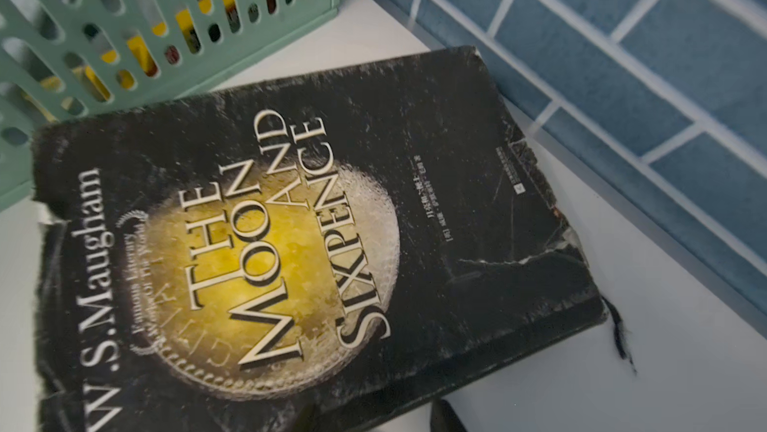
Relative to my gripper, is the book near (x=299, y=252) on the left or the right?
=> It's left for the book near (x=299, y=252).
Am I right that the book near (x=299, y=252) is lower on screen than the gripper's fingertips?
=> No.
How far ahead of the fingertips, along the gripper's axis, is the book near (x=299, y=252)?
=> 6.0 centimetres ahead.
